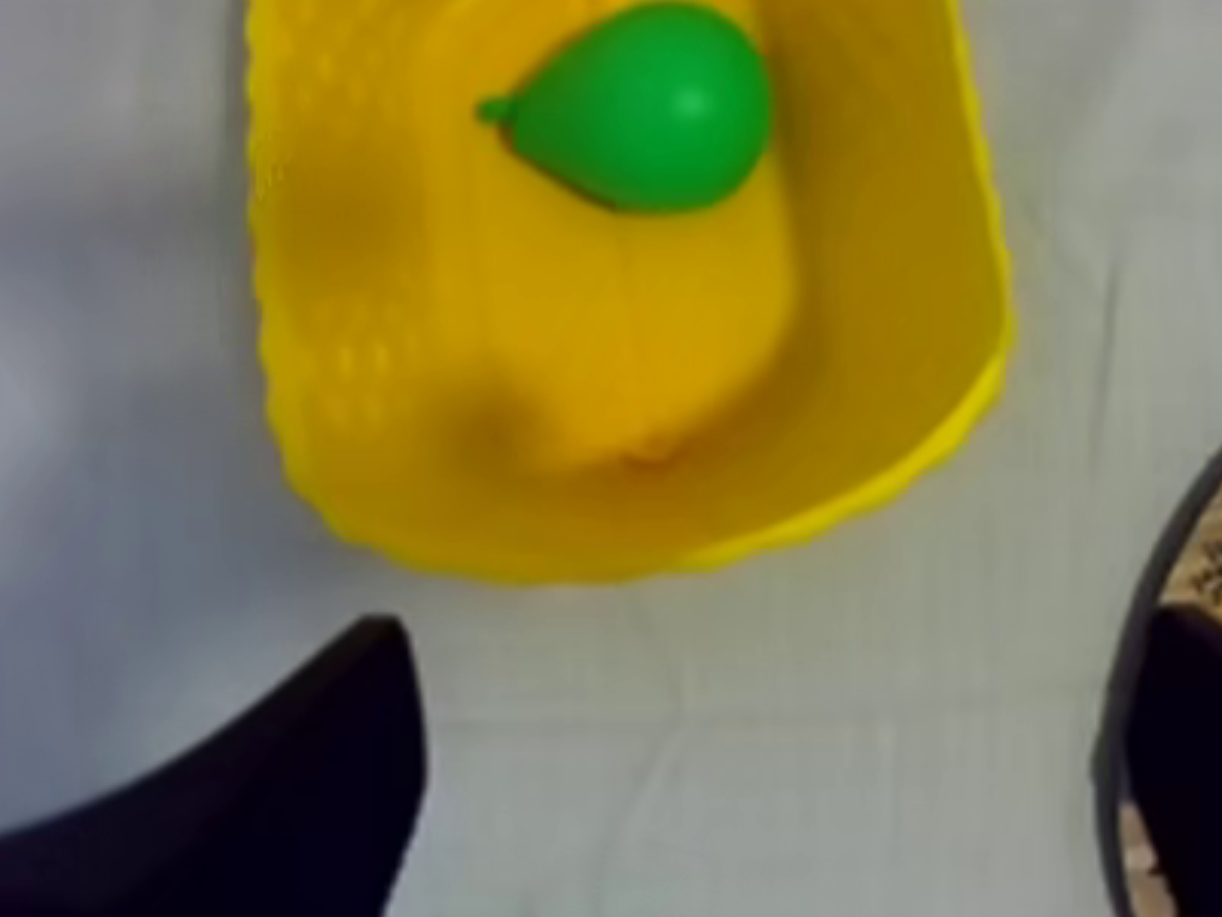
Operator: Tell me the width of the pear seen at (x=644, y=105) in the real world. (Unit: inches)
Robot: 2.9 in
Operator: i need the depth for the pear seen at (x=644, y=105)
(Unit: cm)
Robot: 33.8 cm
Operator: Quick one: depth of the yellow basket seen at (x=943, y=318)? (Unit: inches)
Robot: 12.6 in
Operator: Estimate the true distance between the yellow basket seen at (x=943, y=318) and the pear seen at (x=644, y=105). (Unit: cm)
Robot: 10.8 cm
